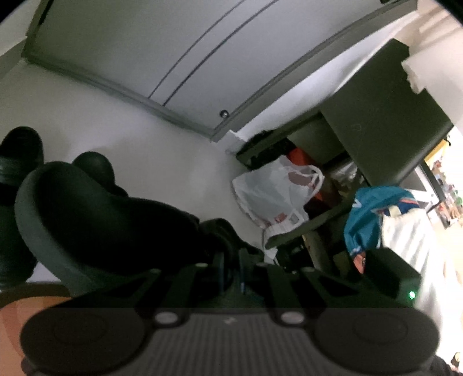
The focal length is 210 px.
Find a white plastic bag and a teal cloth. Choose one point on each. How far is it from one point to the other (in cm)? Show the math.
White plastic bag: pixel (275, 197), depth ≈ 61.1 cm
Teal cloth: pixel (373, 217), depth ≈ 41.1 cm
Gap across the image ≈ 20.6 cm
Depth gap = 61.1 - 41.1 = 20.0 cm
Straight-line distance = sqrt(gap across the image^2 + depth gap^2) = sqrt(20.6^2 + 20.0^2) = 28.7 cm
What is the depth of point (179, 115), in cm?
62.1
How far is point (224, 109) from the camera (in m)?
0.646
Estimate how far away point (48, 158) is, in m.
0.278
